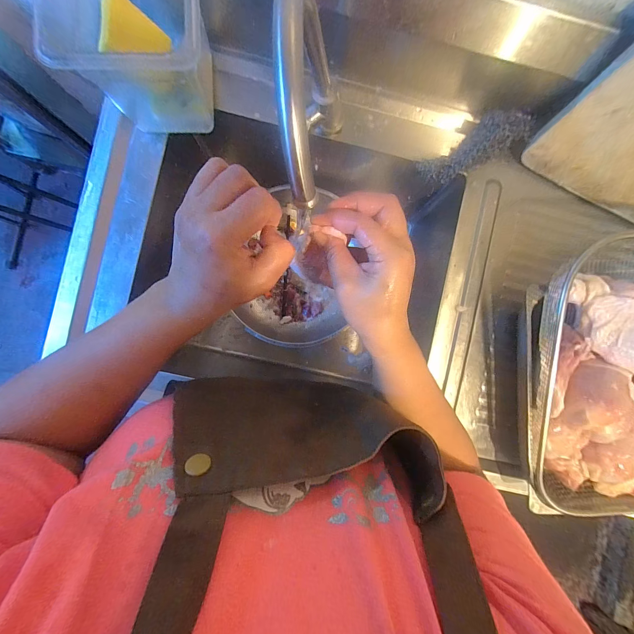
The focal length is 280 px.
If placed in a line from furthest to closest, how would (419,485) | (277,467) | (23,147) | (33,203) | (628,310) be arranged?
(33,203)
(23,147)
(628,310)
(419,485)
(277,467)

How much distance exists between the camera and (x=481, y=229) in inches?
17.71

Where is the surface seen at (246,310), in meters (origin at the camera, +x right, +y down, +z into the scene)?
(-0.148, -0.015, 0.602)

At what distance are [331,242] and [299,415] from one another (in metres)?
0.15

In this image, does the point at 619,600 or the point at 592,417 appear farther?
the point at 619,600

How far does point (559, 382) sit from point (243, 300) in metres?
0.41

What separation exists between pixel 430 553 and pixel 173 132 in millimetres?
553

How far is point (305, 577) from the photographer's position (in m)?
0.16

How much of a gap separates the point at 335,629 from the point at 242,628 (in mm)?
45

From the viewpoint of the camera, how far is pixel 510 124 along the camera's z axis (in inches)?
15.63

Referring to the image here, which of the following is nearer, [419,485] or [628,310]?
[419,485]

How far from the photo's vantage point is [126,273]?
1.396ft

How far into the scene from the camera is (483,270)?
44.8cm

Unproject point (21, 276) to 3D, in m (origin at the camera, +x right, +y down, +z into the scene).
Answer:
(-1.333, -0.182, 1.282)

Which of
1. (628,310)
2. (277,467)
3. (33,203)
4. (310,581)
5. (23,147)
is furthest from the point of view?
(33,203)

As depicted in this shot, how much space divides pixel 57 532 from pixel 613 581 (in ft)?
7.01

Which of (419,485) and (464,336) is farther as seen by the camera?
(464,336)

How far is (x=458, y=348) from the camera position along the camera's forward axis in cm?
44.3

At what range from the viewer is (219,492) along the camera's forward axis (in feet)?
0.56

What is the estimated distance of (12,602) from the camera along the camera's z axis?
0.11m

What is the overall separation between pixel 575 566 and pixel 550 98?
1.97 meters

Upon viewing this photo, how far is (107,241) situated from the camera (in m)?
0.41

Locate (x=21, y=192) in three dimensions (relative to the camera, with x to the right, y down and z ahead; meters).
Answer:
(-1.175, -0.493, 1.129)
